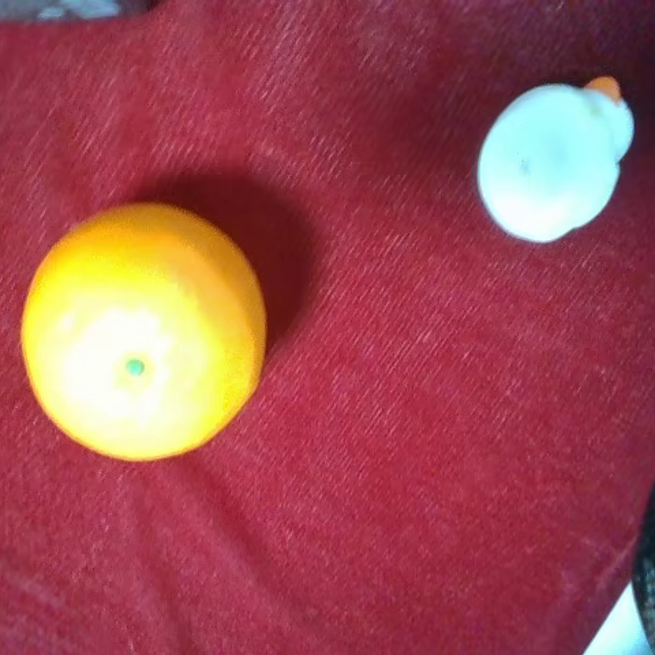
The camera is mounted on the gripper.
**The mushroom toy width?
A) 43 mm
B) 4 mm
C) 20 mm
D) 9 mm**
A) 43 mm

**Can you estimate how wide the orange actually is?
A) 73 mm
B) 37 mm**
A) 73 mm

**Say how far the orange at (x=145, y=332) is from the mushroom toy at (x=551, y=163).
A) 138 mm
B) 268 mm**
A) 138 mm

